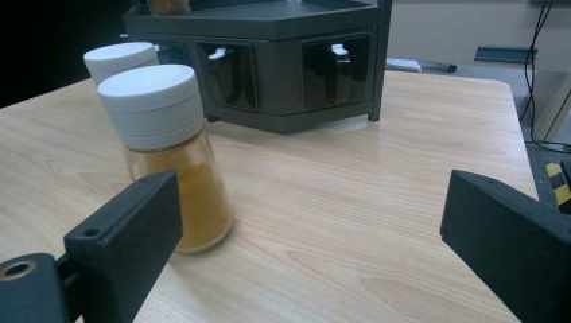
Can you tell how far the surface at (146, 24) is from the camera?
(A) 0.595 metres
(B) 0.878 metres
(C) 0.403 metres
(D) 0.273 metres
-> (C)
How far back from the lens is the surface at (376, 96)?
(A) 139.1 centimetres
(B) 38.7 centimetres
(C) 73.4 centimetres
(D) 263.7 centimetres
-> (B)
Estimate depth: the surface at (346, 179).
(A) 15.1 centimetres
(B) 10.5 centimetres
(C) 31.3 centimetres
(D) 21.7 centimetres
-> (C)
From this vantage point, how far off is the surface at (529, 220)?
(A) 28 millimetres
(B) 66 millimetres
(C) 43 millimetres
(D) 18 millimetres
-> (B)
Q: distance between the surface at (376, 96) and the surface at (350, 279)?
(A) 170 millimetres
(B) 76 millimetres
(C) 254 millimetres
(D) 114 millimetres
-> (C)
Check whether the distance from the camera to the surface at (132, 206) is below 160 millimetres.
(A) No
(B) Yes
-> (B)
